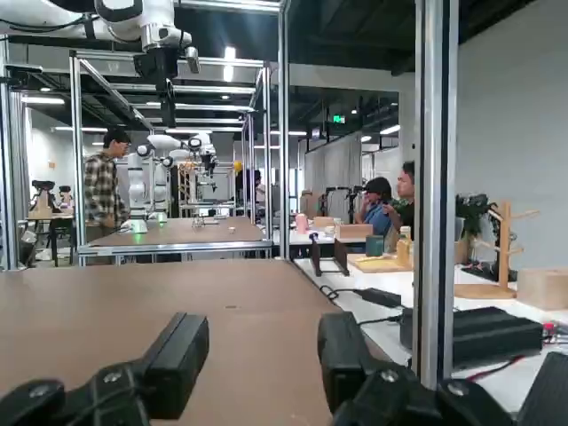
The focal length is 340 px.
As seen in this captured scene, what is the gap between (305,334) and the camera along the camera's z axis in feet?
2.480

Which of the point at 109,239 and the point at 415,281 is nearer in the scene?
the point at 415,281

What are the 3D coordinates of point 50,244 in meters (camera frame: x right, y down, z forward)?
(-3.443, 0.405, 4.950)

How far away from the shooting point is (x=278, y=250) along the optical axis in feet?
7.373

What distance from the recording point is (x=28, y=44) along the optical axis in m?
4.285

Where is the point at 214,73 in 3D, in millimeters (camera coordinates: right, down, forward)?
(-701, -1391, 3312)

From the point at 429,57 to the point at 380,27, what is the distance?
4763 millimetres

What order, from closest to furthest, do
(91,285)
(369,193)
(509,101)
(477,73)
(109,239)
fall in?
(91,285), (109,239), (369,193), (509,101), (477,73)

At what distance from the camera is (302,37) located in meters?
4.729

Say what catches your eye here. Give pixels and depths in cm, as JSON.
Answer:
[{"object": "wooden stand", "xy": [505, 240], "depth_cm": 107.2}, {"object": "white bench", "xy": [388, 280], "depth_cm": 123.0}, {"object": "metal post", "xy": [435, 177], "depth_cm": 45.5}, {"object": "black box", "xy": [479, 343], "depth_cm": 60.8}]

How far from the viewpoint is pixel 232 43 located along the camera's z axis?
4.427m

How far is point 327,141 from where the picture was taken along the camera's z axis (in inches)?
234.28

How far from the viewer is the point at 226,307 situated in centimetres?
94.4

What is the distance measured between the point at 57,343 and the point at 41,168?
5.854 metres

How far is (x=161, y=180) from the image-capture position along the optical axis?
3.764m

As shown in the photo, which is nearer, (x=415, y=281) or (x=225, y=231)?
(x=415, y=281)

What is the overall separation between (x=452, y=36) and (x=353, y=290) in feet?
2.612

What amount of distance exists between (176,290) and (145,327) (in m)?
0.325
